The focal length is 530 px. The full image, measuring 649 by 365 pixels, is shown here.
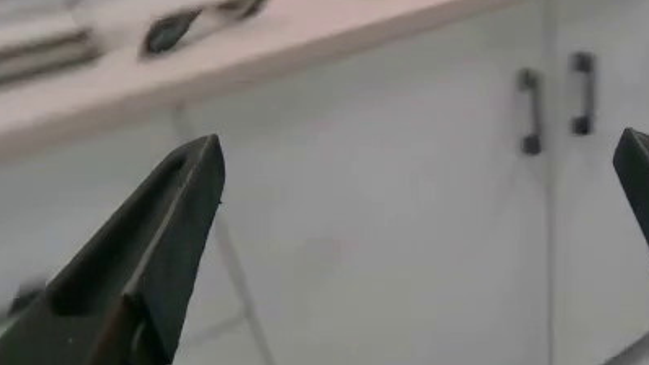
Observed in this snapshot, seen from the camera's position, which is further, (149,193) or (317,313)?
(317,313)

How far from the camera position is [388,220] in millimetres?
568

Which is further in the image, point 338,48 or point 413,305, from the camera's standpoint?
point 413,305

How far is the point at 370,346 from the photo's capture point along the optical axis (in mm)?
626

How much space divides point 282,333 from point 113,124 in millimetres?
272

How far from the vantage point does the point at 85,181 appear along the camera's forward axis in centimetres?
43.1

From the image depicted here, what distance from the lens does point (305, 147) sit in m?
0.49

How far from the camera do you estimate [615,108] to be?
0.66 m

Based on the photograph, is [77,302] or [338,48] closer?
[77,302]

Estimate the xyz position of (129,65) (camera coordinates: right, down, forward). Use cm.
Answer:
(-16.4, -9.9, 47.4)

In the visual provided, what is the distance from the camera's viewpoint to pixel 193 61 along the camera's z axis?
1.466 ft

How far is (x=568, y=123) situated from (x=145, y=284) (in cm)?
64.3

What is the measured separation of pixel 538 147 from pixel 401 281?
22.3 centimetres

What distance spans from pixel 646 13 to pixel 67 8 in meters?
0.86

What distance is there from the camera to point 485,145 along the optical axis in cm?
58.9

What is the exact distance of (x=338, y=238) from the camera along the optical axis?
1.799ft

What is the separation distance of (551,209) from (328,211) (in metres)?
0.33

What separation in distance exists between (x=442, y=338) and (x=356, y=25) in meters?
0.42

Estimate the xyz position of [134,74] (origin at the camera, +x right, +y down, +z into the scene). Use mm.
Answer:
(-151, -88, 448)

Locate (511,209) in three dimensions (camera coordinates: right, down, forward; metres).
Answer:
(0.233, 0.034, 0.646)

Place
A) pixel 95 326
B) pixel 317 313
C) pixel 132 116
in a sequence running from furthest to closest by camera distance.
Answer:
pixel 317 313, pixel 132 116, pixel 95 326

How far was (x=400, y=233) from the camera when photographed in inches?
22.89

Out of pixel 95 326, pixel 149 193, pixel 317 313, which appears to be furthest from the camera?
pixel 317 313
